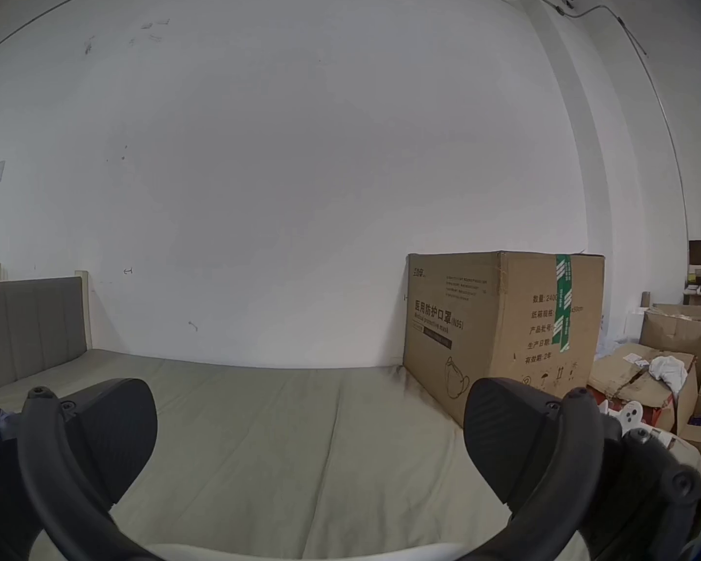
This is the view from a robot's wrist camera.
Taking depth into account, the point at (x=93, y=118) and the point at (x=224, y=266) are 1160mm apart.
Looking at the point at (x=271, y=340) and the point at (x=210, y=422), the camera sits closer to the point at (x=210, y=422).
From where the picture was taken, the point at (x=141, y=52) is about 860mm away.
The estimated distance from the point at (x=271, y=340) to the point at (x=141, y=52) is 1744mm.
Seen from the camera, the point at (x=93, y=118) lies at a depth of 845mm.
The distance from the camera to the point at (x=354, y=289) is 1195mm.
